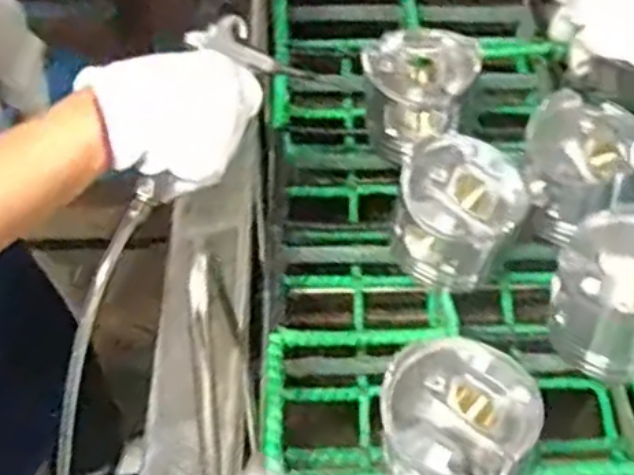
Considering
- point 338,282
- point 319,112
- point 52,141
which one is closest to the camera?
point 52,141

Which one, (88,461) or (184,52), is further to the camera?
(88,461)

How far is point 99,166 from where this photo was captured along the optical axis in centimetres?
58.2

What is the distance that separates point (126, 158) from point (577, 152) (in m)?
0.44

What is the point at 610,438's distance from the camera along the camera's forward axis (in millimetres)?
772

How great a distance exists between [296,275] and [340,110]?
10.84 inches

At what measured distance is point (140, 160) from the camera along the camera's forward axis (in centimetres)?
61.6

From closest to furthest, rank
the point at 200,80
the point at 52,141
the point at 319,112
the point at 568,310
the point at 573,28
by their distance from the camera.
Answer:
1. the point at 52,141
2. the point at 200,80
3. the point at 568,310
4. the point at 573,28
5. the point at 319,112

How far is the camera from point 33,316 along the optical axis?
96.8 centimetres

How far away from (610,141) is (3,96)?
58.0cm

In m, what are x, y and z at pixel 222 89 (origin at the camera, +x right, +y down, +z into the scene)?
(-0.069, -0.110, 0.648)

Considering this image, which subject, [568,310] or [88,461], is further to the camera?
[88,461]

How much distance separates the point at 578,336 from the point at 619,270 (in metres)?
0.07

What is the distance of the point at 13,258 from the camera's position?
35.69 inches

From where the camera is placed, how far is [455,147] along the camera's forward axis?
761 millimetres

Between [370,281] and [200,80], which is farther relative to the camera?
[370,281]

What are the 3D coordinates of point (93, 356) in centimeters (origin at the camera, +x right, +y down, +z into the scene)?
(-29.9, 16.1, 117.3)

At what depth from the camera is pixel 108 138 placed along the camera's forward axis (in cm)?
59.5

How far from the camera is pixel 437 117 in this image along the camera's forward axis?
0.85 metres

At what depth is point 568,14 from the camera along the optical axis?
793 millimetres

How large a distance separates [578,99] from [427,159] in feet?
0.56

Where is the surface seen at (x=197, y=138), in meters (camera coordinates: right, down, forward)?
(-0.085, -0.071, 0.631)

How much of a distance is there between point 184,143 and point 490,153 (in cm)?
27.5
